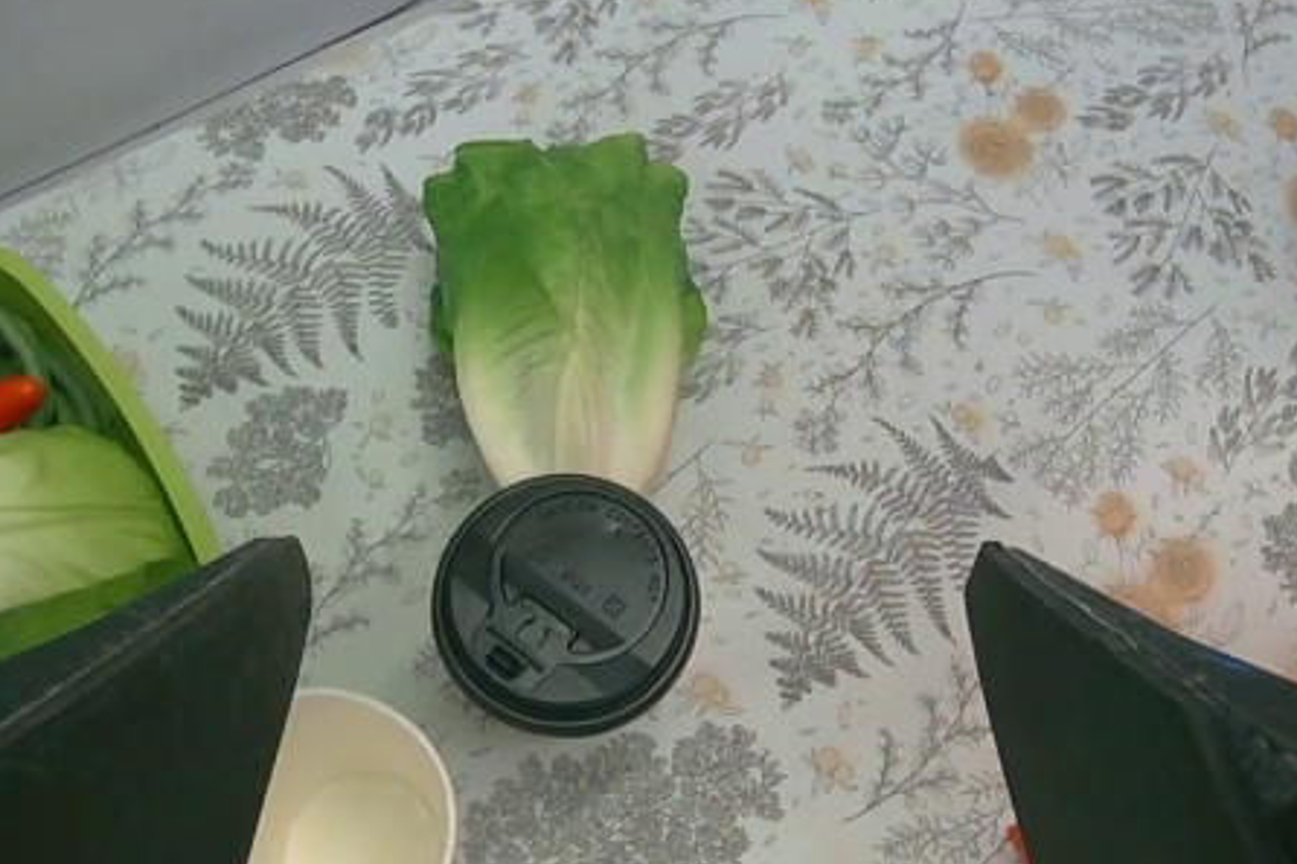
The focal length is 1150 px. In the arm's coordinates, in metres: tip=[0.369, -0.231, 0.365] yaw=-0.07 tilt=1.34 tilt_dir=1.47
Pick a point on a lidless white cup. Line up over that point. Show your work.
Lidless white cup: pixel (338, 839)
Spot straight below the gripper: (559, 856)
Offset right in the image ~ -0.085 m
Offset up in the image ~ 0.004 m
Image right, in the arm's axes = (cos(yaw), sin(yaw)) = (cos(-0.07), sin(-0.07)) = (0.998, -0.070)
Image up, in the arm's axes = (-sin(yaw), cos(yaw)) = (0.070, 0.998)
Move = offset right * image right + offset up * image up = -0.085 * (0.998, -0.070) + 0.004 * (0.070, 0.998) = (-0.085, 0.010) m
Target = tip + move = (0.369, -0.231) + (-0.085, 0.010) = (0.284, -0.221) m
Distance to move = sqrt((-0.085)**2 + 0.010**2) = 0.086 m
Already lined up (within 0.02 m)? 0.086 >= 0.02, so no
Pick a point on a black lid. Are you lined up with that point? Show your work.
Black lid: pixel (565, 600)
Spot straight below the gripper: (559, 856)
Offset right in the image ~ -0.005 m
Offset up in the image ~ 0.068 m
Image right, in the arm's axes = (cos(yaw), sin(yaw)) = (cos(-0.07), sin(-0.07)) = (0.998, -0.070)
Image up, in the arm's axes = (-sin(yaw), cos(yaw)) = (0.070, 0.998)
Move = offset right * image right + offset up * image up = -0.005 * (0.998, -0.070) + 0.068 * (0.070, 0.998) = (0.000, 0.068) m
Target = tip + move = (0.369, -0.231) + (0.000, 0.068) = (0.369, -0.163) m
Distance to move = sqrt(0.000**2 + 0.068**2) = 0.068 m
Lined up (within 0.02 m)? 0.068 >= 0.02, so no
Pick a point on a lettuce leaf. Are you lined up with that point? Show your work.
Lettuce leaf: pixel (562, 292)
Spot straight below the gripper: (559, 856)
Offset right in the image ~ -0.009 m
Offset up in the image ~ 0.199 m
Image right, in the arm's axes = (cos(yaw), sin(yaw)) = (cos(-0.07), sin(-0.07)) = (0.998, -0.070)
Image up, in the arm's axes = (-sin(yaw), cos(yaw)) = (0.070, 0.998)
Move = offset right * image right + offset up * image up = -0.009 * (0.998, -0.070) + 0.199 * (0.070, 0.998) = (0.005, 0.199) m
Target = tip + move = (0.369, -0.231) + (0.005, 0.199) = (0.374, -0.032) m
Distance to move = sqrt(0.005**2 + 0.199**2) = 0.199 m
Lined up (within 0.02 m)? 0.199 >= 0.02, so no
